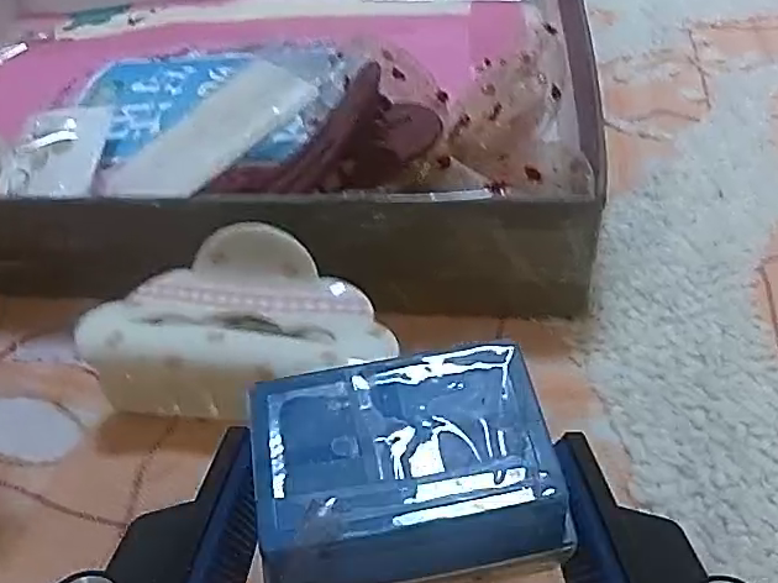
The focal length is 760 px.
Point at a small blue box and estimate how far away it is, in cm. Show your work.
Pixel: (408, 484)
Edges: (255, 498), (552, 447)
Size in pixels = √((552 - 255)² + (498 - 447)²) = 301 px
Physical size ≈ 4.0 cm
Distance = focal length × physical size / size in pixels = 760 × 4.0 / 301 = 10.1 cm
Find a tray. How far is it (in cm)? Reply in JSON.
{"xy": [434, 257], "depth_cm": 18.8}
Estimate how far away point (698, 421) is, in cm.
16.3
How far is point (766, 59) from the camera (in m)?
0.296
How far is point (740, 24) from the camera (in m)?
0.322
